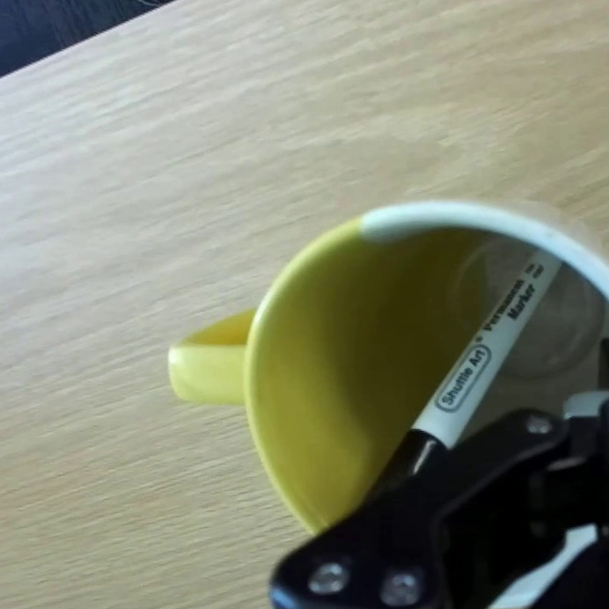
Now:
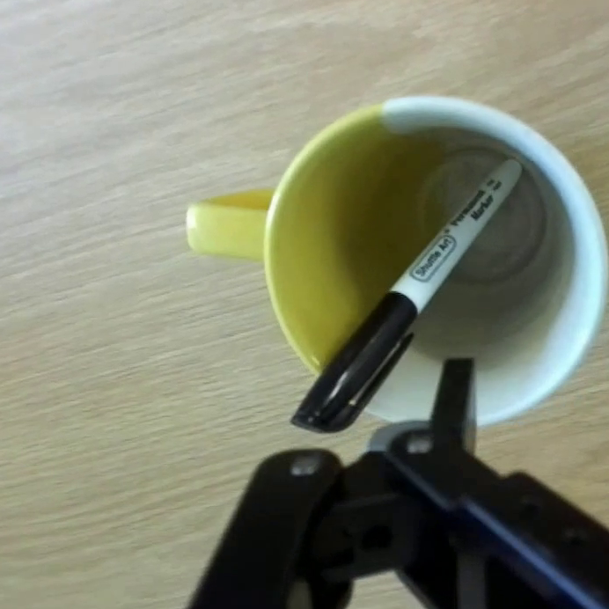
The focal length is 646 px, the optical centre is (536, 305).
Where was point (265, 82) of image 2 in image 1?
[298, 196]
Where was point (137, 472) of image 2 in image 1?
[175, 585]
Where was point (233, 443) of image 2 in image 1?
[270, 553]
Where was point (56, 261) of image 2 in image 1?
[100, 377]
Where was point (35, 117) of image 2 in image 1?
[83, 240]
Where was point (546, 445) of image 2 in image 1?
hidden
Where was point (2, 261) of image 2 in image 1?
[49, 379]
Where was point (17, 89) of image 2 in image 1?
[66, 215]
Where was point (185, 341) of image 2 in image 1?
[222, 451]
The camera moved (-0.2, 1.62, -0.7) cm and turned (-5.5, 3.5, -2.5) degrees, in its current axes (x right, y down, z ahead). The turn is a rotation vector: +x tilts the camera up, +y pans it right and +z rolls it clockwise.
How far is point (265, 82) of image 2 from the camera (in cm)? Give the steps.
Same point in image 1: (298, 196)
Lens distortion: small
Corrected for the turn = (298, 196) rotated by (5.5, -3.5, 2.5) degrees = (253, 116)
Shift in y = 116 - 82 = 34 px
Pixels from centre = 116 - 305 = -189 px
Depth = (focal length * move down - pixels from centre * move ahead) / shift = (646 * 1.62 - (-189) * (-0.7)) / 34 = (1046.52 - 132.3) / 34 = 914.22 / 34 = 26.9 cm
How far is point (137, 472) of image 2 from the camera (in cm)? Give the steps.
Same point in image 1: (175, 585)
Lens distortion: small
Corrected for the turn = (175, 585) rotated by (5.5, -3.5, 2.5) degrees = (125, 506)
Shift in y = 506 - 472 = 34 px
Pixels from centre = 506 - 305 = 201 px
Depth = (focal length * move down - pixels from centre * move ahead) / shift = (646 * 1.62 - 201 * (-0.7)) / 34 = (1046.52 - (-140.7)) / 34 = 1187.22 / 34 = 34.9 cm
